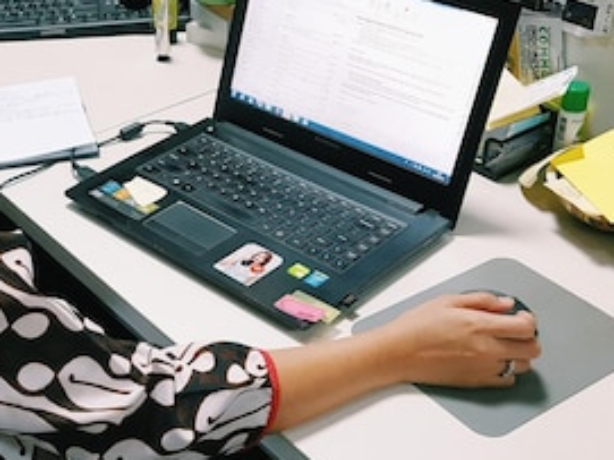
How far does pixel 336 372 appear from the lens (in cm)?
98

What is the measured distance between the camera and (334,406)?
987mm

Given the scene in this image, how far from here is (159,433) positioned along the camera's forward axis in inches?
34.4

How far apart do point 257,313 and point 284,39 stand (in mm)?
402

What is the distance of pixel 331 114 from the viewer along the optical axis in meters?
1.32

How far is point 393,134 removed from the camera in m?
1.28

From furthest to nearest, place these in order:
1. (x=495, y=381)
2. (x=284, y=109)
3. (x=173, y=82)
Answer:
(x=173, y=82)
(x=284, y=109)
(x=495, y=381)

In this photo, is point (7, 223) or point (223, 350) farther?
point (7, 223)

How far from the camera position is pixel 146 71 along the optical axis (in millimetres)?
1652

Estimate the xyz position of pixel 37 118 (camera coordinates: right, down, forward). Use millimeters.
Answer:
(-391, -161, 1472)

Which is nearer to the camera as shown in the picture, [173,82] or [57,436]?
[57,436]

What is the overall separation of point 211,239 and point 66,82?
0.52 m

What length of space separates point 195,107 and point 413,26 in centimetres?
43

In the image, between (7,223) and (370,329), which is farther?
(7,223)

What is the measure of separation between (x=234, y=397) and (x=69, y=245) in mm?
394

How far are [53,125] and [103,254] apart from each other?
34cm

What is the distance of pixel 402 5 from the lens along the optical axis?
4.06 ft

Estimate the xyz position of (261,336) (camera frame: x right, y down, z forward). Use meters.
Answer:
(-0.05, 0.11, 1.09)

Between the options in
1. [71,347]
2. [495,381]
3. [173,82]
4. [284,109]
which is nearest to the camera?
[71,347]

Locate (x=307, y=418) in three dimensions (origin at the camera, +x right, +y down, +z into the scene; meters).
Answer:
(0.00, 0.17, 0.97)

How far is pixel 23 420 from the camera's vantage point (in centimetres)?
79

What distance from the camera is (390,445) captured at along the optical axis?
966 millimetres

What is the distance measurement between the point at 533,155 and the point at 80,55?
757mm
